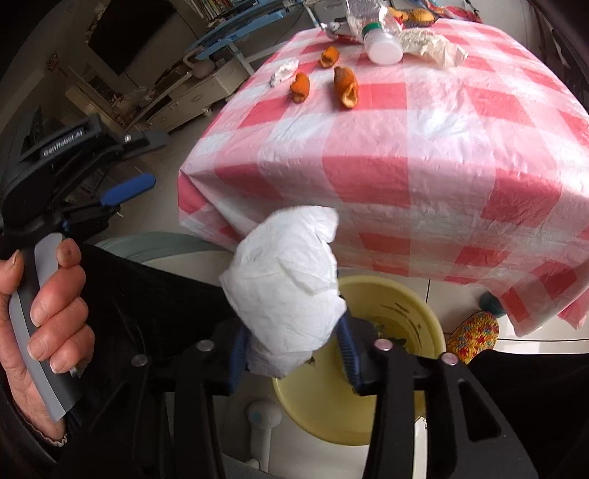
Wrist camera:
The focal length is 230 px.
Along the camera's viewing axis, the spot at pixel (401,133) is 12.2 cm out.
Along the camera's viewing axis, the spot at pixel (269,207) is 23.9 cm out.
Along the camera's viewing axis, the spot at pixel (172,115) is 154.4 cm out.
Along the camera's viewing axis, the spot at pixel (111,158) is 10.8 cm out.
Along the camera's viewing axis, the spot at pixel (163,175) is 140.6 cm out.
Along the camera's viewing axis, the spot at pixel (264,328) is 9.3 cm out.
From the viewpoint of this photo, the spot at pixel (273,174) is 17.0 cm away.
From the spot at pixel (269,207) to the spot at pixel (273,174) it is 7.0 cm.
